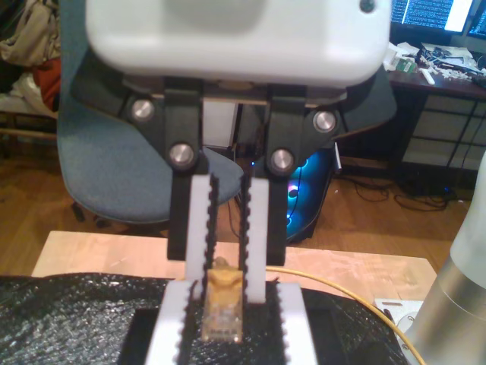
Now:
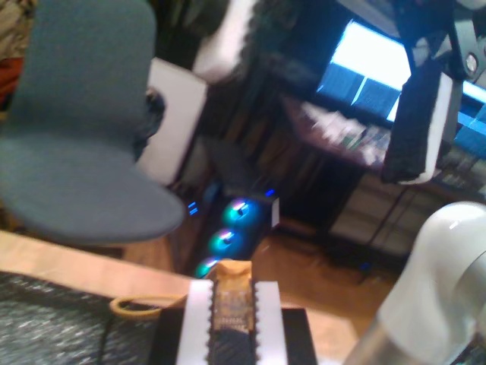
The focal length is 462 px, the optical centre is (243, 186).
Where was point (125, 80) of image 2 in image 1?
hidden
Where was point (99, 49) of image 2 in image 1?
hidden
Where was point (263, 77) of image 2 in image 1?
hidden
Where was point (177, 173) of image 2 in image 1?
[233, 135]
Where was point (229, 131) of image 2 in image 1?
hidden
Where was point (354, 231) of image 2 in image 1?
[427, 157]
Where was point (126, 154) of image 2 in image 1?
hidden
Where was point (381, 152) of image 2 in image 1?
[444, 68]
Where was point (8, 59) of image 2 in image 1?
[49, 61]
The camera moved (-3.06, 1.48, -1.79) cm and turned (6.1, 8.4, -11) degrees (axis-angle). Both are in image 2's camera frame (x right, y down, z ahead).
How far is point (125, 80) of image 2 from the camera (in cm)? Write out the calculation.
Match in image 1: hidden, so can't triangulate
Depth ≈ 141.9 cm
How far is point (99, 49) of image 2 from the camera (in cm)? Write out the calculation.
Match in image 1: hidden, so can't triangulate
Depth ≈ 130.9 cm
